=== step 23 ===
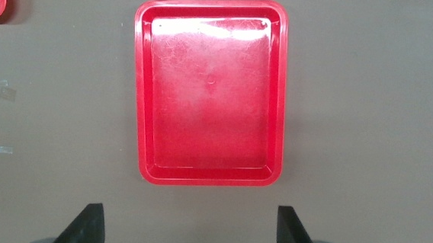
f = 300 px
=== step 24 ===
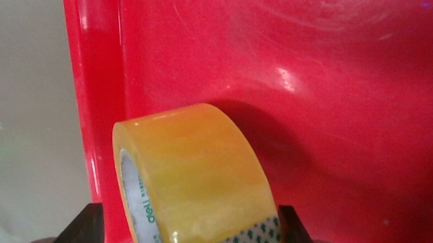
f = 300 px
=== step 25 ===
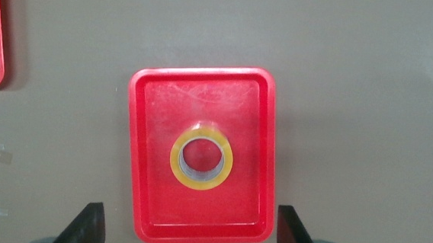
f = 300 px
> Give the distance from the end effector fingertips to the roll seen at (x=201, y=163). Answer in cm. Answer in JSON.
{"estimate_cm": 41.5}
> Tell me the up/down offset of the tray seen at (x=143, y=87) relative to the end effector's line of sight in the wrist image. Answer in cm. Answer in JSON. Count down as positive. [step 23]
{"down_cm": -4.7}
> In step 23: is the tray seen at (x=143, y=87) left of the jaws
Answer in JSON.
{"estimate": true}
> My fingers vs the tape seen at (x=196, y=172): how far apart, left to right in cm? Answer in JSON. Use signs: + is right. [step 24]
{"right_cm": 0.3}
